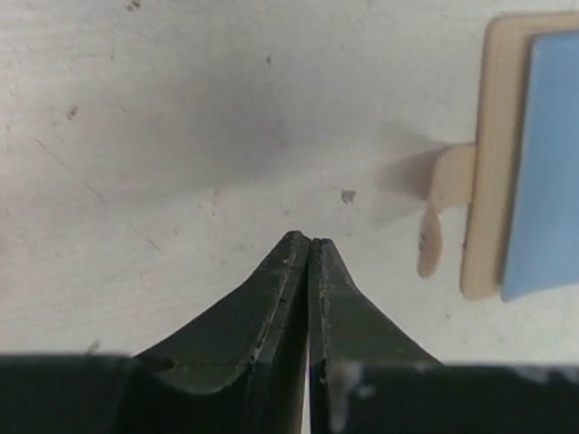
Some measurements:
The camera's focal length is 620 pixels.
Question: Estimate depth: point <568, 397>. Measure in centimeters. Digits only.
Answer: 3.1

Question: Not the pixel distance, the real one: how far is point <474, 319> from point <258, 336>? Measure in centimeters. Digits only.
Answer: 17.3

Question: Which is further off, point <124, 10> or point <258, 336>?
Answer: point <124, 10>

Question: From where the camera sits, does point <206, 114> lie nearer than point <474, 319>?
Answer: yes

